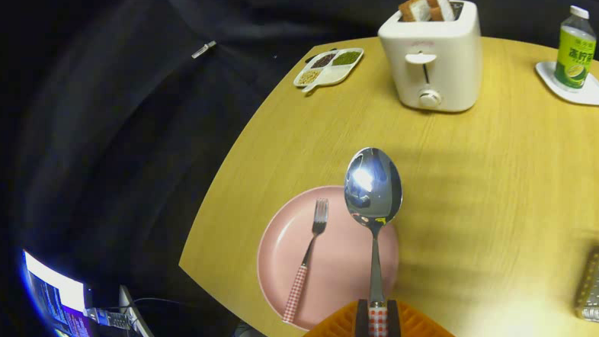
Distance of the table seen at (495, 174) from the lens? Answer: 23.8 centimeters.
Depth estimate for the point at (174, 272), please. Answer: I'd say 81.6 centimeters.
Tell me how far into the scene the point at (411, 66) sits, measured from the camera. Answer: It's 29.0 centimeters away.
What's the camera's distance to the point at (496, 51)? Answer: Estimated at 38.0 centimeters.
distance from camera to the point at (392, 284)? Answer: The depth is 22.6 centimeters.
